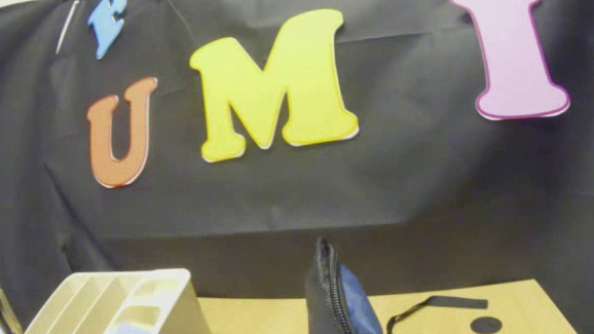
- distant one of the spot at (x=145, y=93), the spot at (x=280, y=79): The spot at (x=145, y=93).
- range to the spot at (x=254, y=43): 70 cm.
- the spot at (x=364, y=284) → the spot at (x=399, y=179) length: 26 cm.
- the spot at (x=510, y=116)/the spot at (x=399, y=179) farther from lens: The spot at (x=399, y=179).
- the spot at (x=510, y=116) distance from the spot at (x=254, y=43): 53 cm.
